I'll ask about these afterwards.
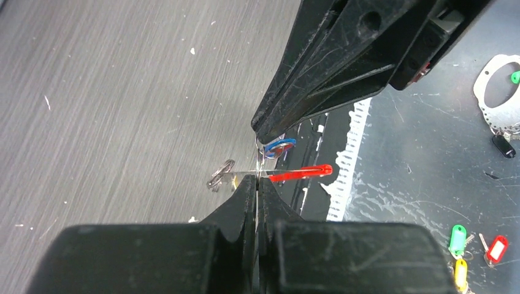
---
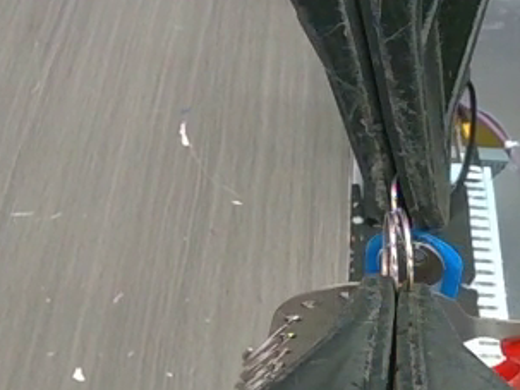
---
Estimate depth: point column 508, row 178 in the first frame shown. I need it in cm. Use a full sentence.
The distance from the camera to point column 508, row 178 in the first frame shown comes out to 47 centimeters.
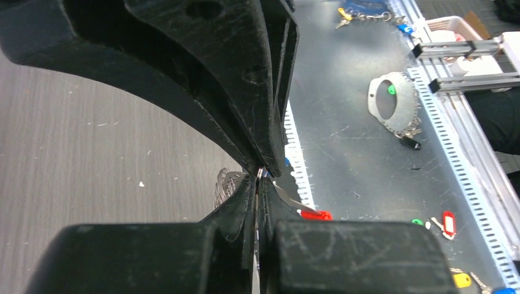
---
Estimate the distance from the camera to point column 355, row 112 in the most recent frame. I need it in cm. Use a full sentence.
The distance from the camera to point column 355, row 112 in the most recent frame comes out to 61 centimeters.
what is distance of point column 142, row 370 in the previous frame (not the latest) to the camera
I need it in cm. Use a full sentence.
Point column 142, row 370 in the previous frame (not the latest) appears at a camera distance of 56 centimeters.
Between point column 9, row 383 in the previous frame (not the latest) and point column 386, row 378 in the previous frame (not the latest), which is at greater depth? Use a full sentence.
Of point column 9, row 383 in the previous frame (not the latest) and point column 386, row 378 in the previous frame (not the latest), the camera is farther from point column 9, row 383 in the previous frame (not the latest).
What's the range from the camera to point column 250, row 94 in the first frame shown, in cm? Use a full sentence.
The image puts point column 250, row 94 in the first frame shown at a depth of 45 centimeters.
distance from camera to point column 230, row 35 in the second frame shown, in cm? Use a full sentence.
The range from the camera to point column 230, row 35 in the second frame shown is 77 centimeters.
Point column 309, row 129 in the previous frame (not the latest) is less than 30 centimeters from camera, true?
no
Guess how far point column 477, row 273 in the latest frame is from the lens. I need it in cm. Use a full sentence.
The distance from the camera to point column 477, row 273 in the latest frame comes out to 50 centimeters.
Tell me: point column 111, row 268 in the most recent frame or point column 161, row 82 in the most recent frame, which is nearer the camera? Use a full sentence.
Comparing point column 111, row 268 in the most recent frame with point column 161, row 82 in the most recent frame, the nearer to the camera is point column 111, row 268 in the most recent frame.
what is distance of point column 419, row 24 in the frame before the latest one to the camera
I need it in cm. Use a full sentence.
The camera is separated from point column 419, row 24 in the frame before the latest one by 14 centimeters.
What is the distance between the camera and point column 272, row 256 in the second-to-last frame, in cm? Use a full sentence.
Seen from the camera, point column 272, row 256 in the second-to-last frame lies at a depth of 61 centimeters.
